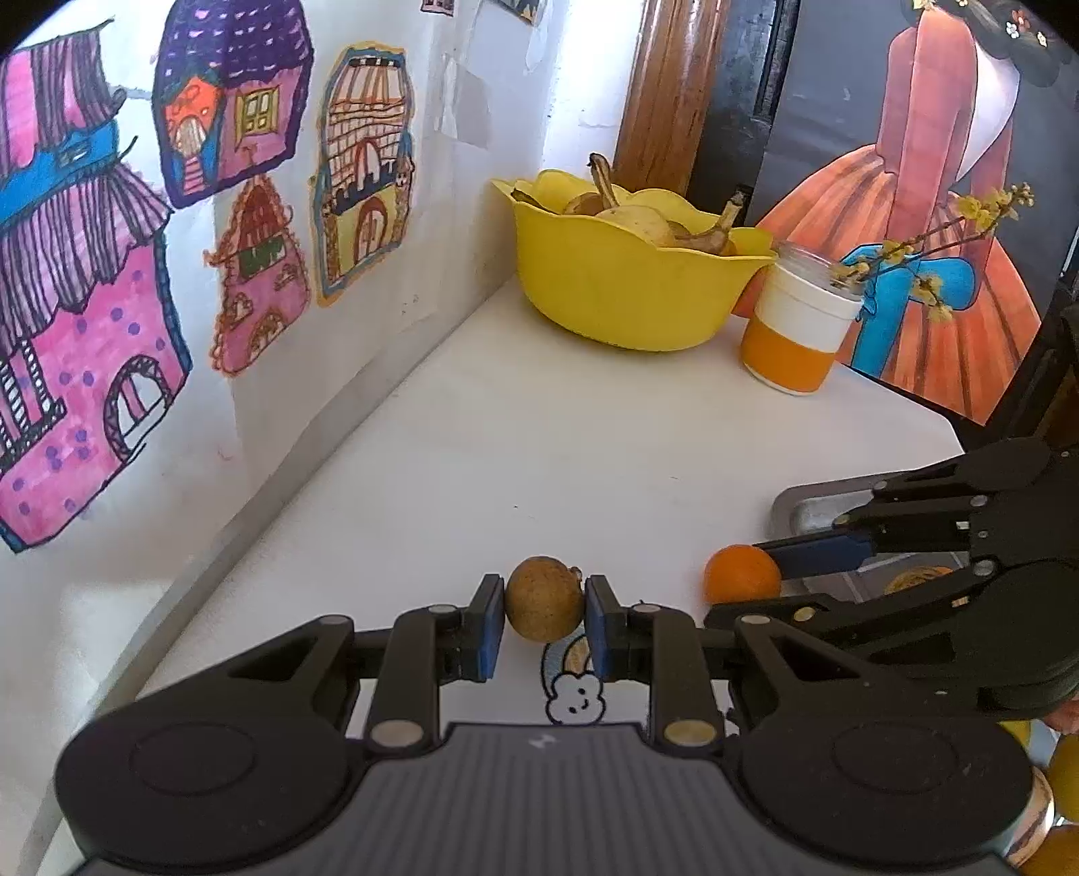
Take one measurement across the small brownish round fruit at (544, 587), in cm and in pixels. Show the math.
True span ≈ 2.7 cm
Opposite edges: (544, 556), (544, 643)
Span in pixels = 643 − 556 = 87 px
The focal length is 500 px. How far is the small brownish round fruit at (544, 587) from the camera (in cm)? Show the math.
Depth = focal length × true span / span in pixels = 500 × 2.7 / 87 = 15.5 cm
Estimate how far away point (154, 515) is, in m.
0.11
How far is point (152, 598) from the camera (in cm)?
11.1
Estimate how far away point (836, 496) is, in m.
0.25
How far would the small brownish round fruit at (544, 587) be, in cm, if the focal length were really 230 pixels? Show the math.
Depth = focal length × true span / span in pixels = 230 × 2.7 / 87 = 7.1 cm
